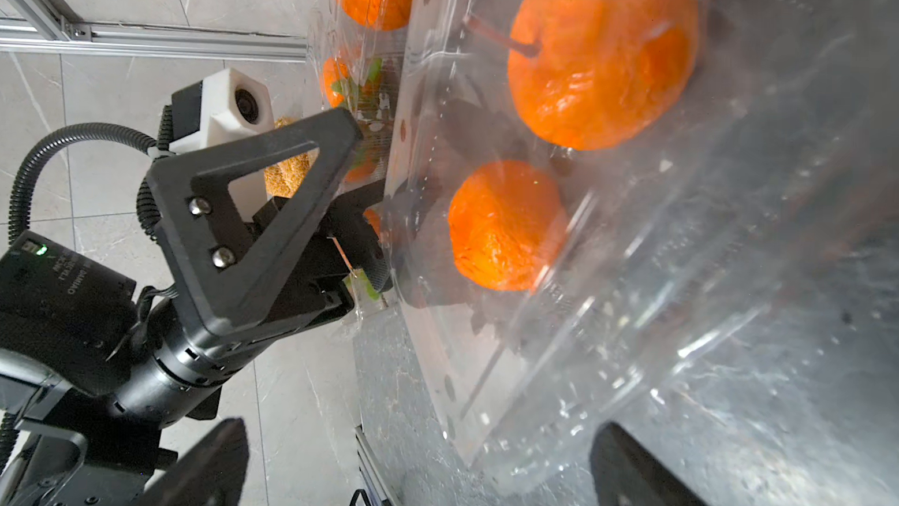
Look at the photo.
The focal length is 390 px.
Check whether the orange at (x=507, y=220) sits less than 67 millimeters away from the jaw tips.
Nope.
